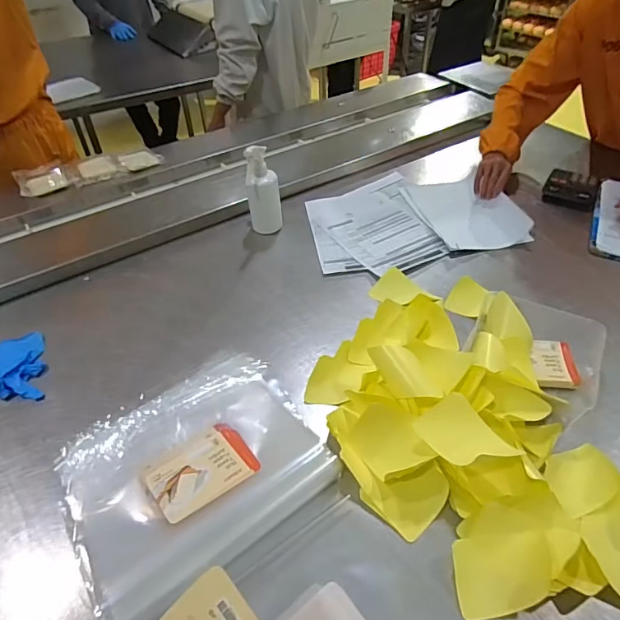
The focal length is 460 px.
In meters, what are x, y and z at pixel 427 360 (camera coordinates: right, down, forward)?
(0.194, 0.084, 0.761)

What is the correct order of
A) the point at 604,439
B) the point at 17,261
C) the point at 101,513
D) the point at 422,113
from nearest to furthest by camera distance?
the point at 101,513, the point at 604,439, the point at 17,261, the point at 422,113

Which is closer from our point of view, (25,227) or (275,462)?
(275,462)

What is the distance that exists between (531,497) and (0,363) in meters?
0.843

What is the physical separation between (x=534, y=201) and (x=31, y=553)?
118.8 cm

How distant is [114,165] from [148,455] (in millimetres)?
842

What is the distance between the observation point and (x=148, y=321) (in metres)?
0.913

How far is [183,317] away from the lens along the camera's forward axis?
91.7 cm

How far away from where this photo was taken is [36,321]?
863 mm

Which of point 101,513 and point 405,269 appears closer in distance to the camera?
point 101,513

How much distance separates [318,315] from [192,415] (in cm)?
33.4

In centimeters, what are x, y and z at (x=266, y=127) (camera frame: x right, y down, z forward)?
(-16.2, -68.5, 172.8)

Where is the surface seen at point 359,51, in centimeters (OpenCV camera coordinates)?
(25.6, -133.0, 237.2)

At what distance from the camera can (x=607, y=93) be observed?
3.834 feet

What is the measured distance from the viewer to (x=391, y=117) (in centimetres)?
143.2

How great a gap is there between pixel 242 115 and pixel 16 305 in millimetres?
1133

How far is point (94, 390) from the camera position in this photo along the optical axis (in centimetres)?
79.6

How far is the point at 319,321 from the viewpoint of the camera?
0.909 meters

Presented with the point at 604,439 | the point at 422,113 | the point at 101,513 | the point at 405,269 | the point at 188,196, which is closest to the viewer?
the point at 101,513

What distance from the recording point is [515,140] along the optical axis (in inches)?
46.99

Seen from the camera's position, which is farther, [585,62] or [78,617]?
[585,62]

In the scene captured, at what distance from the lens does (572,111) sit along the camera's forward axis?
1295 mm

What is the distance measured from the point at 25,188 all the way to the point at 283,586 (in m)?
1.085
